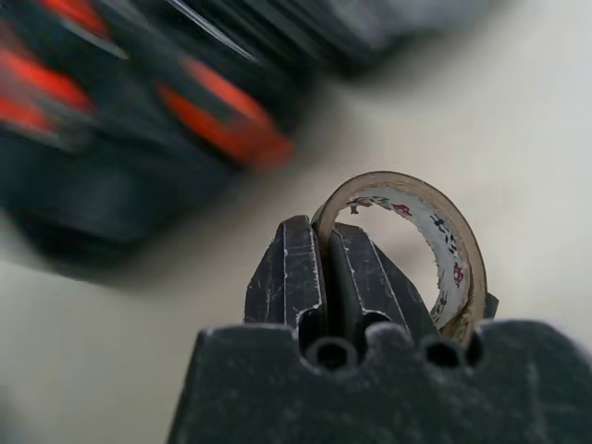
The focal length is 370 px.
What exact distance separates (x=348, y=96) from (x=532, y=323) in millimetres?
131

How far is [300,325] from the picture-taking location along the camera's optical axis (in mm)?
61

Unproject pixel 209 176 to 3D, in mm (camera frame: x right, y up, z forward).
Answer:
(-32, 16, 142)

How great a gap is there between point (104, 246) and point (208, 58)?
0.09 meters

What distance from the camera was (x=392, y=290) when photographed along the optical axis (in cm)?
6.8

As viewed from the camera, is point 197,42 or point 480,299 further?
point 197,42

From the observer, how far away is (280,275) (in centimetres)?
7.1

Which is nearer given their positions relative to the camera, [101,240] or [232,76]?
[101,240]

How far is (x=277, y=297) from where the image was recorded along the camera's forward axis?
2.62 inches

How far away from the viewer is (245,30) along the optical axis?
17.1 cm

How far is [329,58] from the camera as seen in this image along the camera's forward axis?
16.3cm

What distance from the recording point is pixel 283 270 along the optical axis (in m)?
0.07

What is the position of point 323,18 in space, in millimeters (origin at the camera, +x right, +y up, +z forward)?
(14, 93, 171)

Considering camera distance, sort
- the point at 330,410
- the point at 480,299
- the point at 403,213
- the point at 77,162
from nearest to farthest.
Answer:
1. the point at 330,410
2. the point at 480,299
3. the point at 403,213
4. the point at 77,162

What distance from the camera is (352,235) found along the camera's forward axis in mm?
87

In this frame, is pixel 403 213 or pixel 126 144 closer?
pixel 403 213

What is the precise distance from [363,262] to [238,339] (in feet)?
0.10

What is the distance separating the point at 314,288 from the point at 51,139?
14.5 cm

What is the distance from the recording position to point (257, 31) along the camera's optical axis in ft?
0.55

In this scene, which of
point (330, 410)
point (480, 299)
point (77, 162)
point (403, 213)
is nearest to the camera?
point (330, 410)

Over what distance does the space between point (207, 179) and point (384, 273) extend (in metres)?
0.09

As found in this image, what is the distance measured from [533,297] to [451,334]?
0.166 ft

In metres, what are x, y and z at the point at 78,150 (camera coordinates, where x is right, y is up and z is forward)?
(-0.089, 0.028, 0.153)
